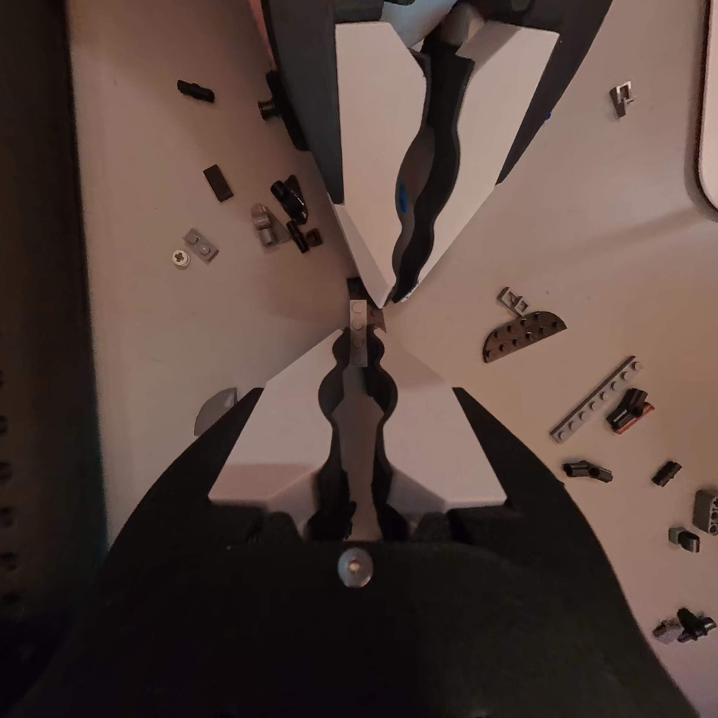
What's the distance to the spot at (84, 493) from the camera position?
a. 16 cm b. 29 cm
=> a
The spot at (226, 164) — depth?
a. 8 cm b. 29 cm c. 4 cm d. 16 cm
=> d
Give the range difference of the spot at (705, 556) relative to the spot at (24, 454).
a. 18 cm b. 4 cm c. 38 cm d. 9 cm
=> b
